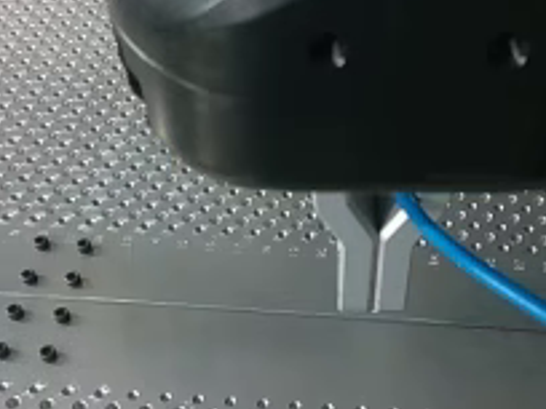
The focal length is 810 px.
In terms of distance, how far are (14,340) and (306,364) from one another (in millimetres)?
188

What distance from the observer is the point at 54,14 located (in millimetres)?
781

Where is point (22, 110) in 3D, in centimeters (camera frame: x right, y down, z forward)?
(-20.5, -7.6, 68.6)

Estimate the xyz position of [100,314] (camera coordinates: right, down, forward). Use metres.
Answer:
(-0.114, 0.073, 0.541)

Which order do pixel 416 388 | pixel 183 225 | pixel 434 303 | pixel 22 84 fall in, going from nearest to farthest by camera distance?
pixel 416 388, pixel 434 303, pixel 183 225, pixel 22 84

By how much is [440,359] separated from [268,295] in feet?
0.40

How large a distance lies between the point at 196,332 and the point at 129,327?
0.04 m

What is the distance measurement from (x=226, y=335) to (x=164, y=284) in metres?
0.06

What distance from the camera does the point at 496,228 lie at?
1.930 feet

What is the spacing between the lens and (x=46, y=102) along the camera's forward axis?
2.273ft

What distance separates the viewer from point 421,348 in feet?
1.70

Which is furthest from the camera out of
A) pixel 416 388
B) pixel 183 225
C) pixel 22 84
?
pixel 22 84

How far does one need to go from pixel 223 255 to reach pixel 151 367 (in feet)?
0.33

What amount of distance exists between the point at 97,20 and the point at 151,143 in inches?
7.02

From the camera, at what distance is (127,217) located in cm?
60.1

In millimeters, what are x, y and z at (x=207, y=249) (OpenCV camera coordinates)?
(-46, 32, 578)

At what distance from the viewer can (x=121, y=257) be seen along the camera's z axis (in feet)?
1.89

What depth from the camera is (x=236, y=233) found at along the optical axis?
58.8 centimetres

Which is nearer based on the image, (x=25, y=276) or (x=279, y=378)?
(x=279, y=378)

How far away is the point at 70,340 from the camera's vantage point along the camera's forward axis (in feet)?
1.73

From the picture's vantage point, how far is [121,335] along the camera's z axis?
0.53 metres

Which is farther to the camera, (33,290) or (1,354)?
(33,290)
